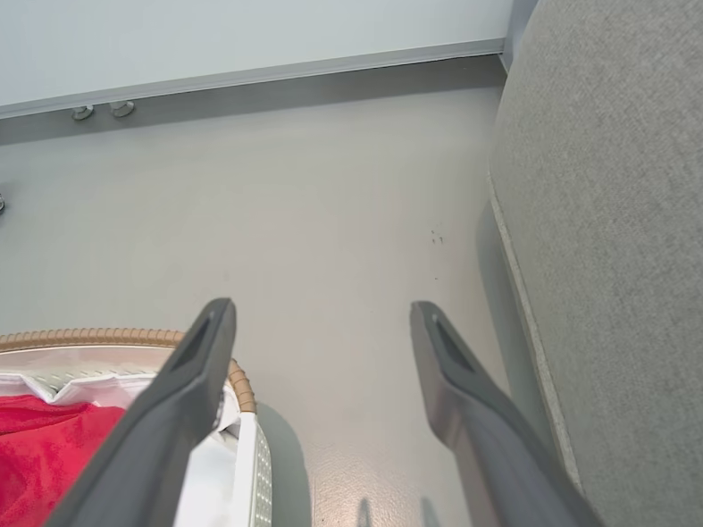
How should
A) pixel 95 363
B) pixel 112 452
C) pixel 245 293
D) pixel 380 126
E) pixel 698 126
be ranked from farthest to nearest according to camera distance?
pixel 380 126
pixel 245 293
pixel 95 363
pixel 698 126
pixel 112 452

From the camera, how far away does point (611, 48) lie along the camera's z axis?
0.720 feet

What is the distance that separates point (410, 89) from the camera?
0.649 metres

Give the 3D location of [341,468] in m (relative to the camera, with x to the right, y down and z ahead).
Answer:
(-0.008, 0.177, 0.374)

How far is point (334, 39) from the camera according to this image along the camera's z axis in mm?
558

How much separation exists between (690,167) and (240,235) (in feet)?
1.422

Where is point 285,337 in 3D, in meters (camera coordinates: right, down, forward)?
(-0.068, 0.076, 0.445)

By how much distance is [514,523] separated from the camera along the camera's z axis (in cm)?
6.2

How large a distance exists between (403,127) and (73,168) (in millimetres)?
483

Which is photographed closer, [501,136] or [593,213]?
[593,213]

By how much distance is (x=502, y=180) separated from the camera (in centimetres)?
35.7

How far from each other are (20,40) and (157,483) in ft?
2.213

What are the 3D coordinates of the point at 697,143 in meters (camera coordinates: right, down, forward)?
(0.127, -0.044, 0.173)

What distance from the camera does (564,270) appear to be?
0.257 m

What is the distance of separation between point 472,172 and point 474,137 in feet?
0.206

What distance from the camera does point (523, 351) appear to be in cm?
42.4

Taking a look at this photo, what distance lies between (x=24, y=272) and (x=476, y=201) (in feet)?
1.845

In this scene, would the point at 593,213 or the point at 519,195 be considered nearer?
the point at 593,213

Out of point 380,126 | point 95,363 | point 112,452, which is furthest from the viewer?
point 380,126

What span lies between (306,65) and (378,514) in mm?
524

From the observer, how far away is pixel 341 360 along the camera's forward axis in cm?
42.7

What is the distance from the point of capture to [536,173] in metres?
0.289

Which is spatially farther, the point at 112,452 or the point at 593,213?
the point at 593,213
